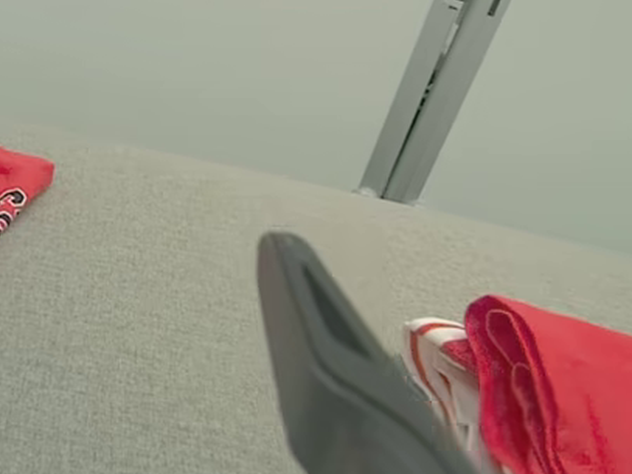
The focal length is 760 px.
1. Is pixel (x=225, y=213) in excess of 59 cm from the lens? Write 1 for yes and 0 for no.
0
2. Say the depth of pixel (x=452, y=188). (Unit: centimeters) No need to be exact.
98 cm
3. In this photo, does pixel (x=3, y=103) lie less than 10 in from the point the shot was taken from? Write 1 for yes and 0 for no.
0
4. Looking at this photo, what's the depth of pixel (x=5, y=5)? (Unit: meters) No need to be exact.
0.78 m
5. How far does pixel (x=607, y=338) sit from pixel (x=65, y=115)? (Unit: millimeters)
659 mm
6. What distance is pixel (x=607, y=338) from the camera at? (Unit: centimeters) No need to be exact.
35 cm
